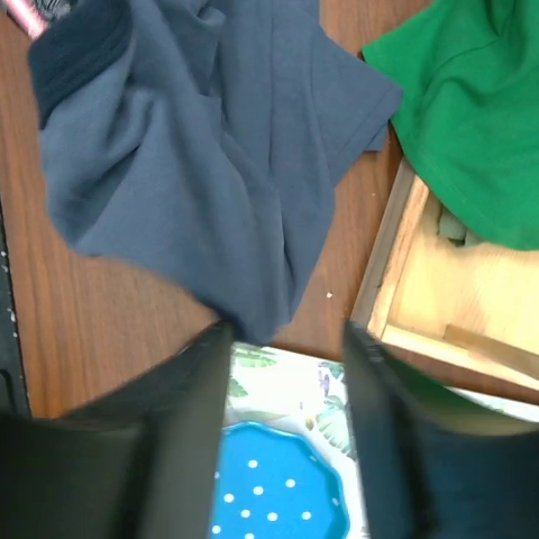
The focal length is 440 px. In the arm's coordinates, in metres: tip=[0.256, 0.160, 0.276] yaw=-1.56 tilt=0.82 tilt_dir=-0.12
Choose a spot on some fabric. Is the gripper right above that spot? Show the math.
Fabric: at (517, 122)
Spot straight below the gripper: (251, 276)
Error right in the picture ≈ 0.208 m
Error up in the picture ≈ 0.126 m
Picture right, in the arm's axes = (cos(yaw), sin(yaw)) = (cos(-1.56), sin(-1.56)) = (0.011, -1.000)
Picture up, in the arm's axes = (-sin(yaw), cos(yaw)) = (1.000, 0.011)
Move = error right × picture right + error up × picture up = 0.208 × (0.011, -1.000) + 0.126 × (1.000, 0.011) = (0.128, -0.207) m
Goal = tip + move = (0.256, 0.160) + (0.128, -0.207) = (0.384, -0.047) m
Distance to move = √(0.128² + (-0.207)²) = 0.243 m
Lined up (within 0.02 m)? 0.243 ≥ 0.02, so no
